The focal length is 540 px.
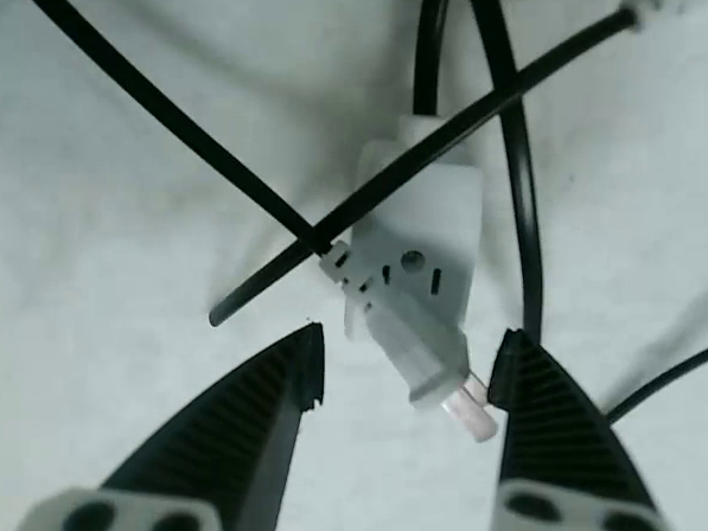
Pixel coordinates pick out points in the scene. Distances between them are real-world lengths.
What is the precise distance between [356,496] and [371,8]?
160 mm

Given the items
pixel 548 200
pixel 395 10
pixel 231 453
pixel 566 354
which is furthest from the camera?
pixel 566 354

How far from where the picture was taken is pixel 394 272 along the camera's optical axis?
0.133 metres

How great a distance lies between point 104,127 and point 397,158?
0.075m

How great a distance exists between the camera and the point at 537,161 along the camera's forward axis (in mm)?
143

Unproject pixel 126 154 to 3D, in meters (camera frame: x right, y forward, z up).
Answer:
(-0.059, 0.137, 0.029)

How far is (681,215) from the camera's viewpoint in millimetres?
151

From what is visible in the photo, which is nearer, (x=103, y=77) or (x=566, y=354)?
(x=103, y=77)

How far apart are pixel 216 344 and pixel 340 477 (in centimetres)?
6.9

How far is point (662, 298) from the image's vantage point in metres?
0.163

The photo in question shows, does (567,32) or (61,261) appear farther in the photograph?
(61,261)

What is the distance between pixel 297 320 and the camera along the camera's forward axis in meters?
0.162

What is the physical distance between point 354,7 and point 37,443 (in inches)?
6.67

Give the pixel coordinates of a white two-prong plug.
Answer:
(422,351)

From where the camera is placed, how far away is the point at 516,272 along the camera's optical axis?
158mm

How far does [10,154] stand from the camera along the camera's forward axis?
13.5 centimetres

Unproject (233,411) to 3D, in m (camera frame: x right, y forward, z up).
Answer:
(-0.022, 0.097, -0.027)

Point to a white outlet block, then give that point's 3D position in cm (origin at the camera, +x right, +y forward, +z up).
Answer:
(422, 240), at (1.7, 13.2, 0.6)

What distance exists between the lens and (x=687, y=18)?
128 millimetres
